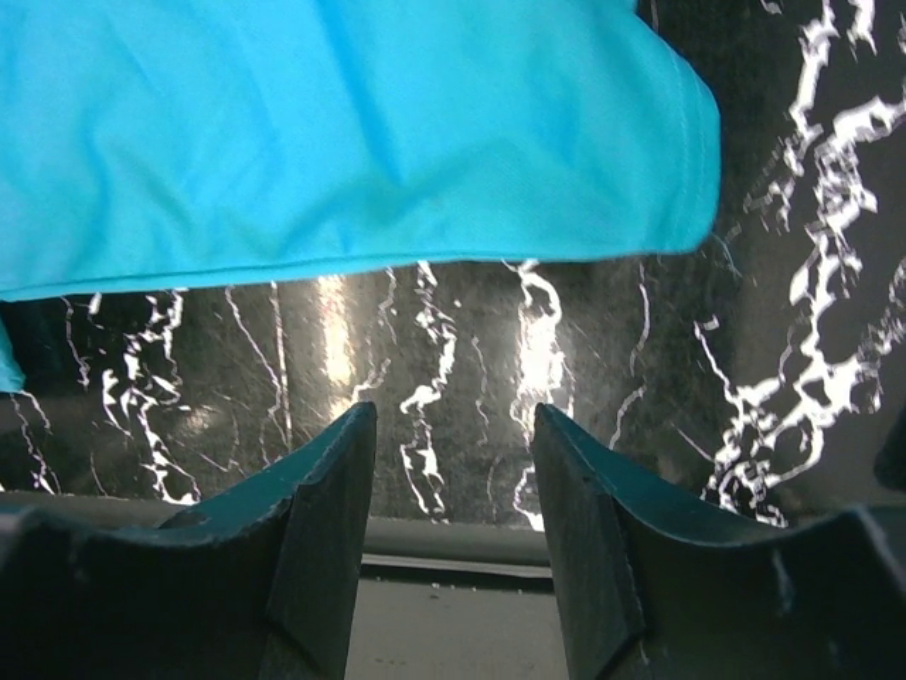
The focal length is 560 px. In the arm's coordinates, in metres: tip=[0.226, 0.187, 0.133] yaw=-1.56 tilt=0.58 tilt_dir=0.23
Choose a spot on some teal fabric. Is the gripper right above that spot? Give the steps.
Teal fabric: at (193, 142)
Going straight down, the gripper lands at: (492, 309)
Gap right in the picture ~ -0.135 m
Gap up in the picture ~ 0.078 m
Picture right, in the arm's axes = (cos(yaw), sin(yaw)) = (cos(-1.56), sin(-1.56)) = (0.011, -1.000)
Picture up, in the arm's axes = (-sin(yaw), cos(yaw)) = (1.000, 0.011)
Move = gap right * picture right + gap up * picture up = -0.135 * (0.011, -1.000) + 0.078 * (1.000, 0.011) = (0.077, 0.136) m
New position = tip + move = (0.226, 0.187) + (0.077, 0.136) = (0.303, 0.323) m
Distance to move = sqrt(0.077**2 + 0.136**2) = 0.156 m
Lined up (within 0.02 m)? 0.156 >= 0.02, so no
